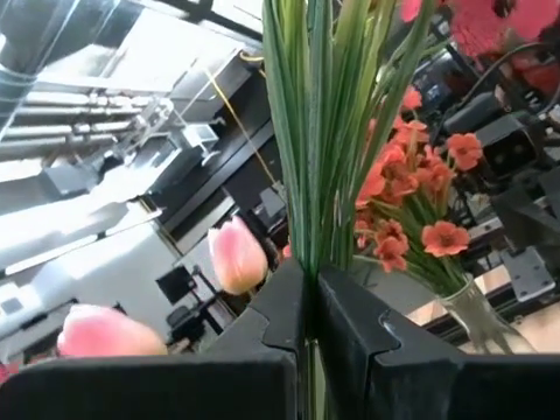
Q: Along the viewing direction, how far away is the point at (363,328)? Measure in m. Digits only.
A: 0.067
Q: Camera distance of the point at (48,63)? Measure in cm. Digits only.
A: 181.3
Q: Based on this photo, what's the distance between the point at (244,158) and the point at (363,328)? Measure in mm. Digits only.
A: 4153
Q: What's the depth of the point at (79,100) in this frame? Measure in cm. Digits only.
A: 283.0
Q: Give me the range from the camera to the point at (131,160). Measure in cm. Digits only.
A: 364.5
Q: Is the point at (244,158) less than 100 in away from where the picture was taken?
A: No
